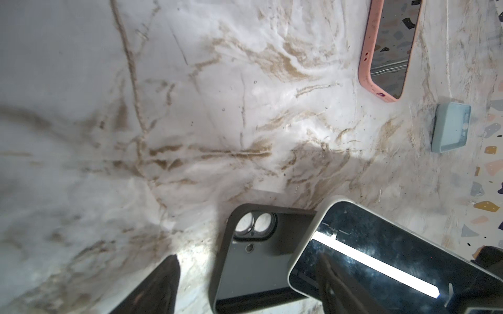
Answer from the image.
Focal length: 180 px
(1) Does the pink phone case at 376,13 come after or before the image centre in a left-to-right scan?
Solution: After
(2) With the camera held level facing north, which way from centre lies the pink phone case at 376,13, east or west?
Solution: East
